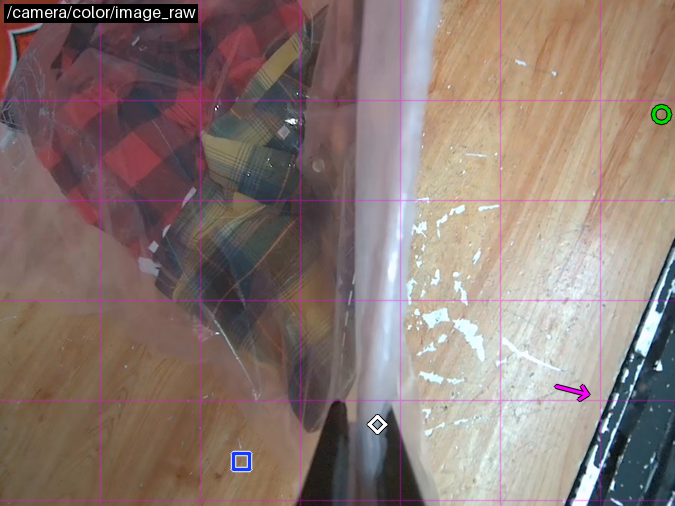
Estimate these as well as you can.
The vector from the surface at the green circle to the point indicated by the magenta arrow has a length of 24.8 centimeters.
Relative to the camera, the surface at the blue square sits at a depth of 30.0 centimeters.
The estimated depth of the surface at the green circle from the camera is 26.2 centimeters.
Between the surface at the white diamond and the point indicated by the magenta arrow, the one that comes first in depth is the surface at the white diamond.
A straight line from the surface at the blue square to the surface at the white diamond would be 27.5 centimeters long.
